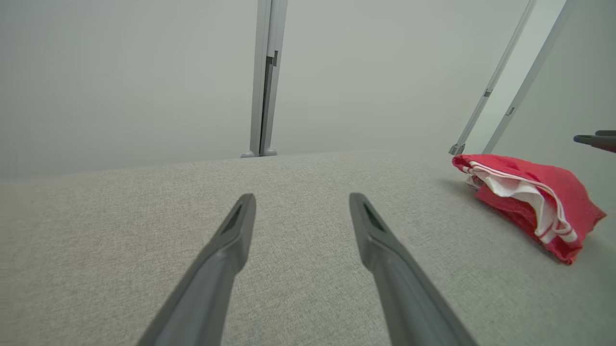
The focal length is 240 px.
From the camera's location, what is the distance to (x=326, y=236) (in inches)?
9.21

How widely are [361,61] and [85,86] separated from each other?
65.1 centimetres

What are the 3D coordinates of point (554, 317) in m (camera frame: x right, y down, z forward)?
(0.229, 0.139, 0.206)

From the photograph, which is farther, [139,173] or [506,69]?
[506,69]

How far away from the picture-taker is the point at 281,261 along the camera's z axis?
0.199 meters

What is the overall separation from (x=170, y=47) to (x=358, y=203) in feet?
1.740

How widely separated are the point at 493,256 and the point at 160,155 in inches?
25.19

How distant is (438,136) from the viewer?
3.416ft

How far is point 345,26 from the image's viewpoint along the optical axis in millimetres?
621

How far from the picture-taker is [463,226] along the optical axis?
292mm

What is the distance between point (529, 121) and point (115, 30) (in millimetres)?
1316

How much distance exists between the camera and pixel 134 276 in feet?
0.549

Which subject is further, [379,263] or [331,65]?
[331,65]

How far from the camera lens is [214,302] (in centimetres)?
6.2

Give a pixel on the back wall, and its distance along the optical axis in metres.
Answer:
(121,72), 0.440 metres

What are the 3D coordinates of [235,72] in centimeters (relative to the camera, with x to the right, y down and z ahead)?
(-16.6, -22.0, 54.5)

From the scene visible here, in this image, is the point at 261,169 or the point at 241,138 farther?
the point at 241,138

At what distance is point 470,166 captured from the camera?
355mm
